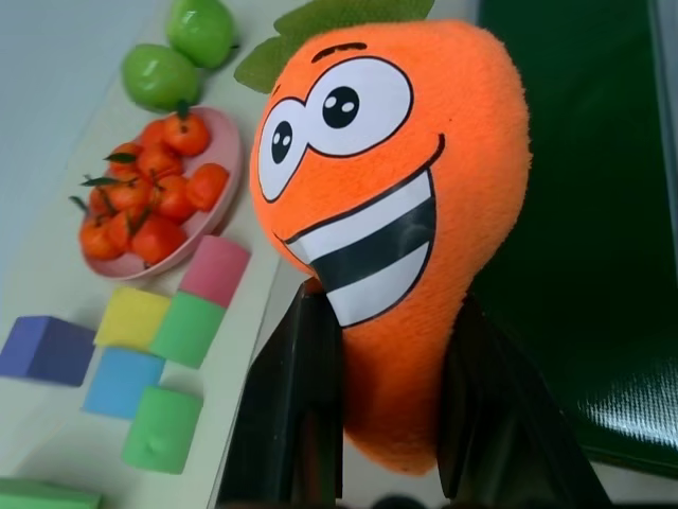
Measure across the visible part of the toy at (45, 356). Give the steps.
Physical span ≈ 5.2 cm
Edge pixels: (42, 381), (52, 317)
Apparent span = √((52 − 42)² + (381 − 317)²) = 65 px
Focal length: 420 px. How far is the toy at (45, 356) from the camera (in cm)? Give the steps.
Depth = focal length × physical span / apparent span = 420 × 5.2 / 65 = 33.6 cm
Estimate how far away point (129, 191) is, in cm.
38.7
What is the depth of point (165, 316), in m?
0.318
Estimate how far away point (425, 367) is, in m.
0.070
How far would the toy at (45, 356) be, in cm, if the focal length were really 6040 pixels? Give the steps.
Depth = focal length × physical span / apparent span = 6040 × 5.2 / 65 = 483.2 cm
